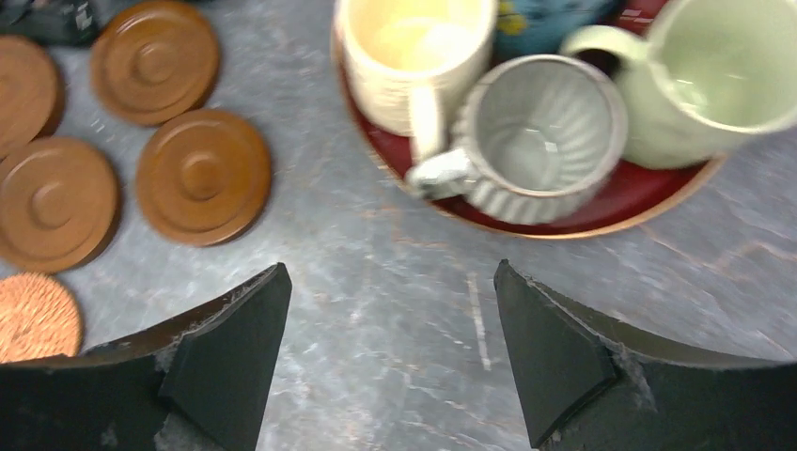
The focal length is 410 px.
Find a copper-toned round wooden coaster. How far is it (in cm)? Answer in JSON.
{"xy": [156, 55], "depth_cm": 33.5}
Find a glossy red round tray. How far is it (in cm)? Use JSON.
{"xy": [643, 192], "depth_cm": 28.4}
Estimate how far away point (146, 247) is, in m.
0.319
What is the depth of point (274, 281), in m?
0.129
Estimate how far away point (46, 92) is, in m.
0.333
